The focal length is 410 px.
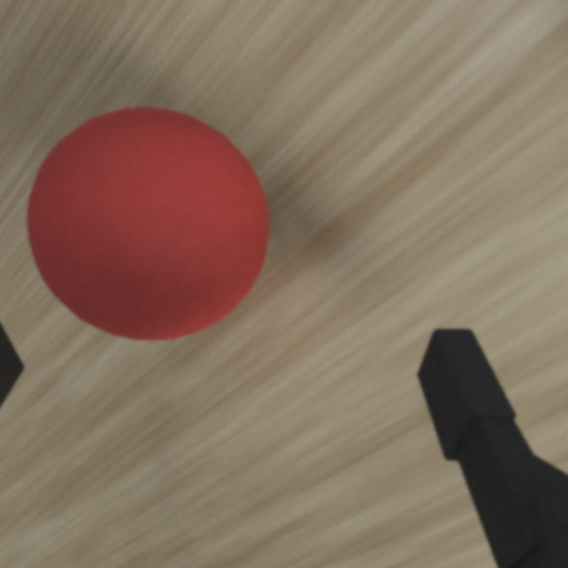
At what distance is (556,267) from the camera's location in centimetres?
11.1

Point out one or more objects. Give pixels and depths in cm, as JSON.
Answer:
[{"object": "ball", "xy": [148, 223], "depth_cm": 8.8}]

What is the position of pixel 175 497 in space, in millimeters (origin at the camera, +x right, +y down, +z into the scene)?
(-44, 87, 168)

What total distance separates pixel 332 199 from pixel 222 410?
0.290 feet

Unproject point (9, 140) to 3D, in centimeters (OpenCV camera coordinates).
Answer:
(-13.3, -7.0, 19.2)

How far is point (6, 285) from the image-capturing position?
0.201 metres

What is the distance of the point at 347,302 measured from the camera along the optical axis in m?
0.134

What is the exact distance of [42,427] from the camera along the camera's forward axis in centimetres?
19.7

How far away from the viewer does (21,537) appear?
0.209 meters

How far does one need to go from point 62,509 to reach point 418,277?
0.196m

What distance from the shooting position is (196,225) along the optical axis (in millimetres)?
92

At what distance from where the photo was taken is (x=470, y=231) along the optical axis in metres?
0.118

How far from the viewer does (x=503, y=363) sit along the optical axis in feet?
0.387

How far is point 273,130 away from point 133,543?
18.1 cm
